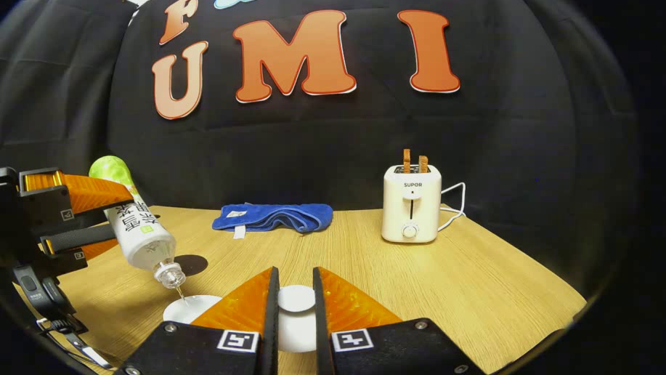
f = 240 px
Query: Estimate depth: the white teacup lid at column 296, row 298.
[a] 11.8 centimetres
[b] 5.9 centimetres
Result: a
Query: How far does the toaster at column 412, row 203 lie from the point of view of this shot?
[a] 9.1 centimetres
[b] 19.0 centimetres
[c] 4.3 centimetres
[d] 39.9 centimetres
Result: d
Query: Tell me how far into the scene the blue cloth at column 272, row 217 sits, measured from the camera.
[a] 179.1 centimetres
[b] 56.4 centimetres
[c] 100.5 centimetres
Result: b
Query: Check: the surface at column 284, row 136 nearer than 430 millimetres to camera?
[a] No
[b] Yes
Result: a
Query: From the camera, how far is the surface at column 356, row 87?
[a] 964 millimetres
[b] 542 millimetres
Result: b
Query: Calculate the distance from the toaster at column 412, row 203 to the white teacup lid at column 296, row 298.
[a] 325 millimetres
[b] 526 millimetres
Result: a
